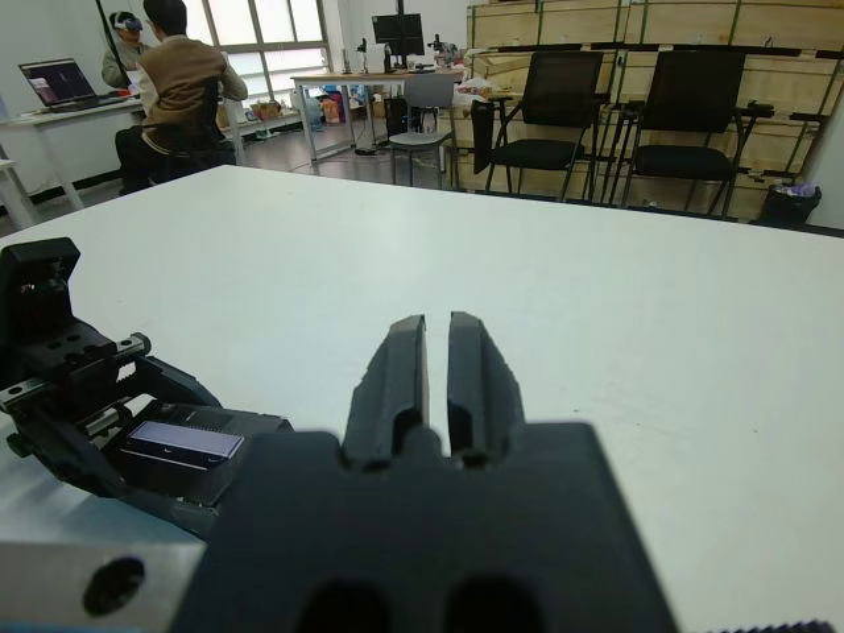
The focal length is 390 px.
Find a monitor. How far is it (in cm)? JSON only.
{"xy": [60, 82], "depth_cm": 226.2}
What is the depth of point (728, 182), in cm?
204.3
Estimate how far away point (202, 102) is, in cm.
209.7
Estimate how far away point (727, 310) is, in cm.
35.7
